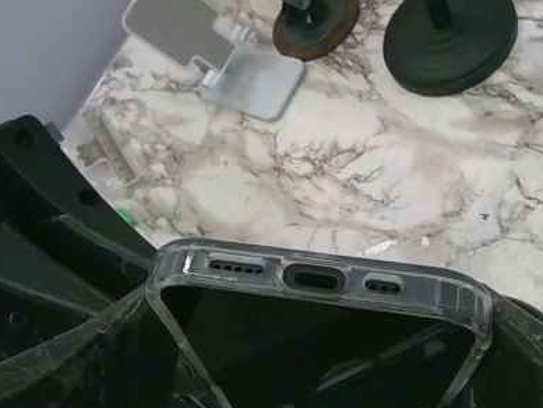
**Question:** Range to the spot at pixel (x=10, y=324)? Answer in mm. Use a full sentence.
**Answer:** From the lens, the spot at pixel (x=10, y=324) is about 208 millimeters away.

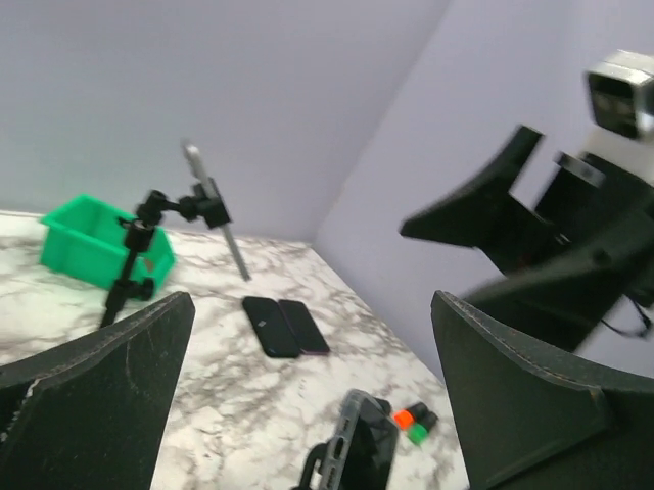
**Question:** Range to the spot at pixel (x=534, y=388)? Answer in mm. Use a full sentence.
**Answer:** From the lens, the spot at pixel (x=534, y=388) is about 76 millimeters away.

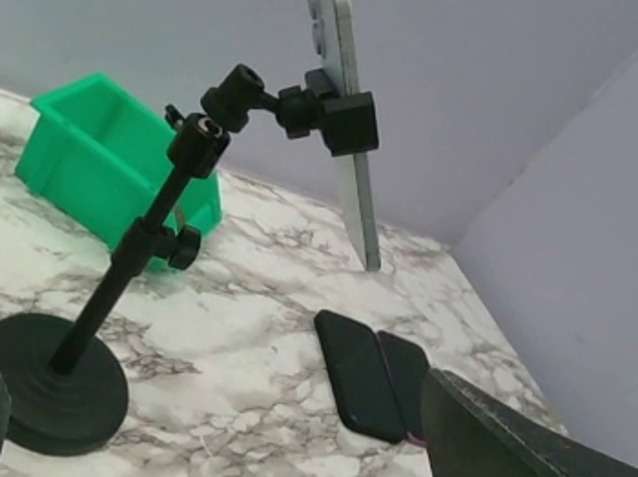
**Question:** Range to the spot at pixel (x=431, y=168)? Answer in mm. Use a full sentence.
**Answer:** From the lens, the spot at pixel (x=431, y=168) is about 1034 millimeters away.

